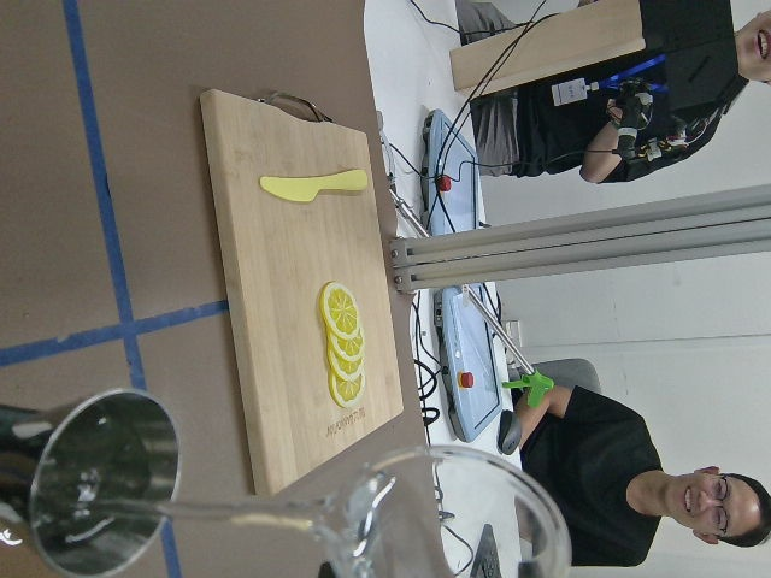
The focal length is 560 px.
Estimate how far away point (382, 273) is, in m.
0.64
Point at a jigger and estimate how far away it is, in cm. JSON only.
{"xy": [105, 446], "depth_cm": 16.8}
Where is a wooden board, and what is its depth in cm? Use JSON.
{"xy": [284, 247], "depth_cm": 49.4}
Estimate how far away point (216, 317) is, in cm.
43.8
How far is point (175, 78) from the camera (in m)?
0.43
